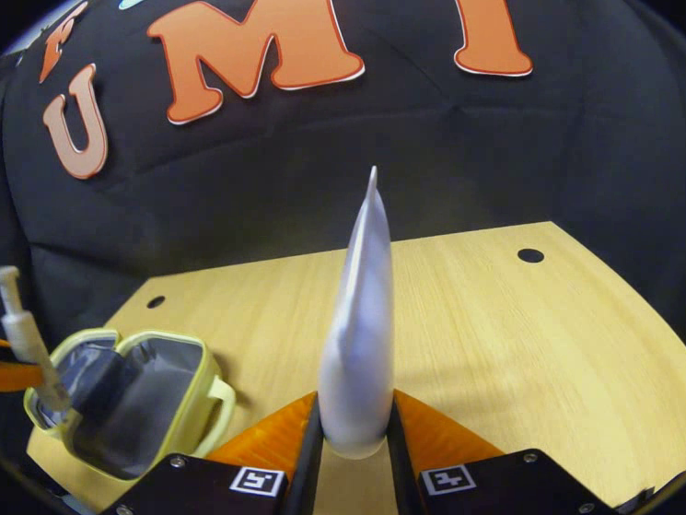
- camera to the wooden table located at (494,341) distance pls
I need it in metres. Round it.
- In camera coordinates, the wooden table located at (494,341) has a depth of 0.35 metres.
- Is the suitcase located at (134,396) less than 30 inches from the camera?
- yes
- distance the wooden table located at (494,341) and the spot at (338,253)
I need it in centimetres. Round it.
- Between the wooden table located at (494,341) and the spot at (338,253), the distance is 40 centimetres.
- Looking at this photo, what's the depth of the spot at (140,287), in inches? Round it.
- The spot at (140,287) has a depth from the camera of 27 inches.
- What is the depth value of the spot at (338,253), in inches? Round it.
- The camera is separated from the spot at (338,253) by 26 inches.
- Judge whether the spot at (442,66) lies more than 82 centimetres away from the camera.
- no
